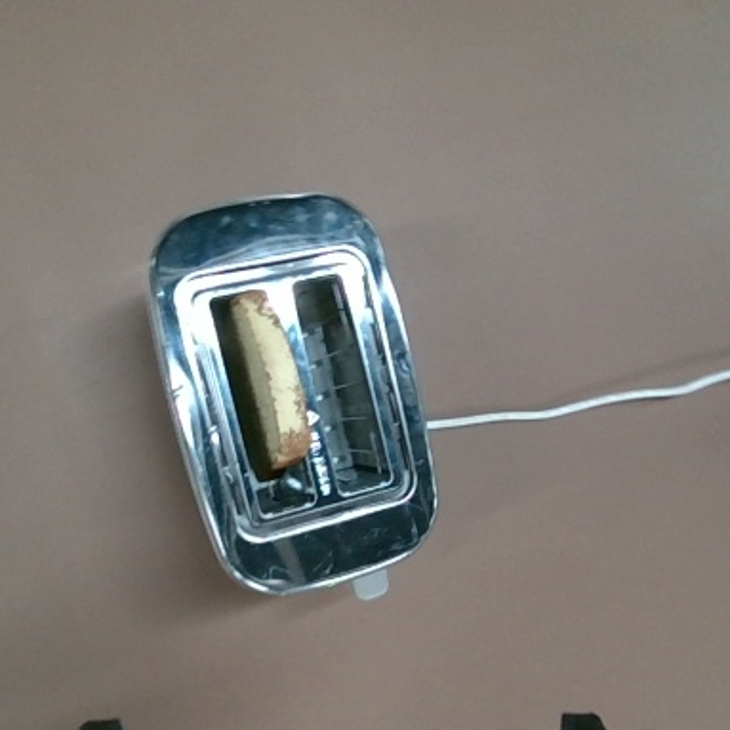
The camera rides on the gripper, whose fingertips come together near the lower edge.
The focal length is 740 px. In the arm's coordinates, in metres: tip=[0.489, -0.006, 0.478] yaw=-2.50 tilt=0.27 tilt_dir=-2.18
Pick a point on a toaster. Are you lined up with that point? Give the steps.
Toaster: at (277, 313)
Where the gripper would land: (247, 542)
Error right in the picture ≈ 0.020 m
Error up in the picture ≈ 0.141 m
Picture right, in the arm's axes = (cos(yaw), sin(yaw)) = (cos(-2.50), sin(-2.50)) = (-0.801, -0.598)
Picture up, in the arm's axes = (-sin(yaw), cos(yaw)) = (0.598, -0.801)
Move = error right × picture right + error up × picture up = 0.020 × (-0.801, -0.598) + 0.141 × (0.598, -0.801) = (0.068, -0.125) m
Goal = tip + move = (0.489, -0.006) + (0.068, -0.125) = (0.557, -0.131) m
Length of the move = √(0.068² + (-0.125)²) = 0.142 m
Lined up (within 0.02 m)? 0.142 ≥ 0.02, so no
